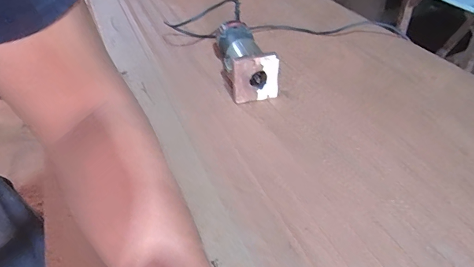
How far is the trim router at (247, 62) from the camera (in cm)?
68.2
